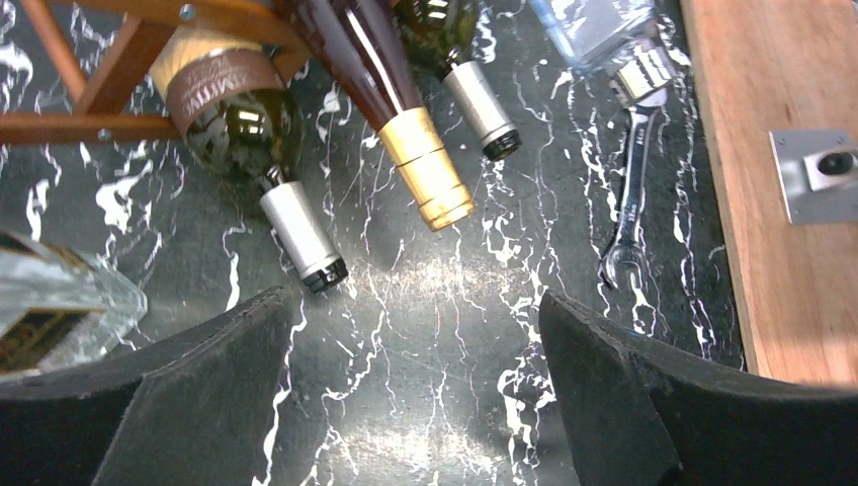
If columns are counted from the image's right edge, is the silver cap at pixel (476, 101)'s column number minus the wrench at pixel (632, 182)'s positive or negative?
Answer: positive
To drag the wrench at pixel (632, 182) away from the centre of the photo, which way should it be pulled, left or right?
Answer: right
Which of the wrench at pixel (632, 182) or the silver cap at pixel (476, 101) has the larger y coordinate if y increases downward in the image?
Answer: the wrench
